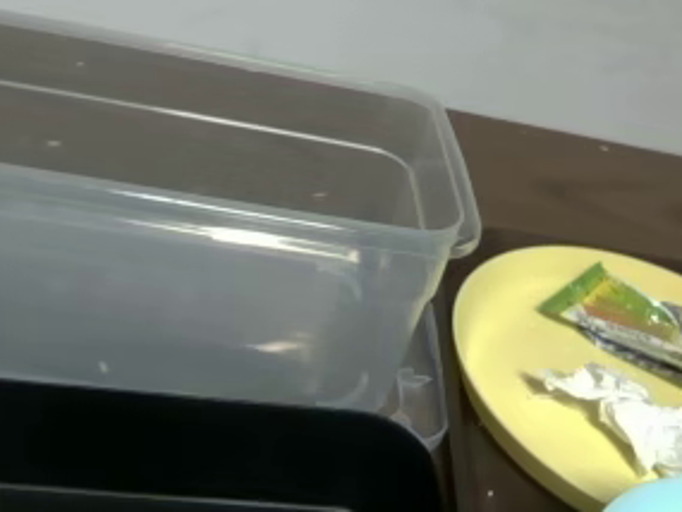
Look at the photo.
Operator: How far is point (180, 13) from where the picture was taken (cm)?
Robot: 58
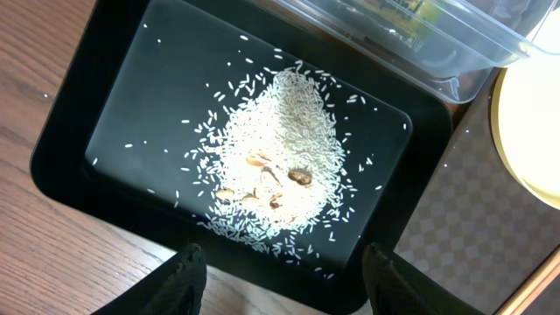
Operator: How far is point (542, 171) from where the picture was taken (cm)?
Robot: 26
